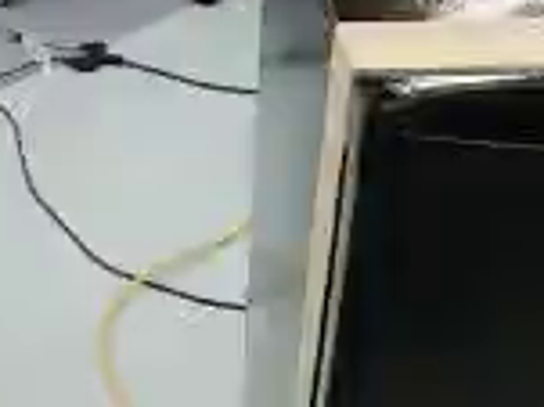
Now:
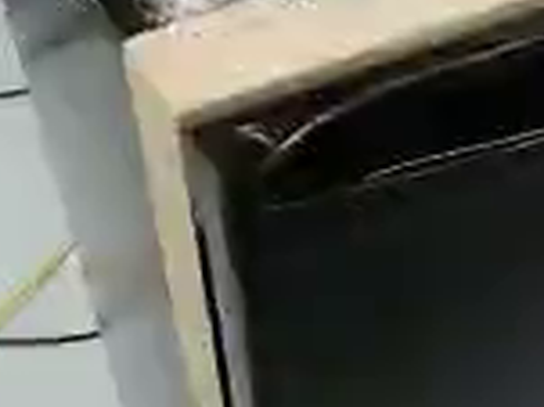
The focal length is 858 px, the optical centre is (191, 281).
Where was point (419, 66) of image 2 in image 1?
[520, 86]
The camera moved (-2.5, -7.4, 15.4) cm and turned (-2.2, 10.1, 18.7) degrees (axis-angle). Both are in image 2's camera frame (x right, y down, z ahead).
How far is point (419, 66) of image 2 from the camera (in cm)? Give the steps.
In image 1: (520, 86)
Lens distortion: small
Corrected for the turn = (520, 86) rotated by (2.2, -10.1, -18.7) degrees = (280, -8)
Shift in x = 280 − 419 = -139 px
Pixels from centre = 280 − 191 = 89 px
Depth = (focal length × move right − pixels from centre × move ahead) ÷ shift = (858 × (-2.5) − 89 × 15.4) ÷ (-139) = (-2145 − 1370.6) ÷ (-139) = -3515.6 ÷ (-139) = 25.3 cm
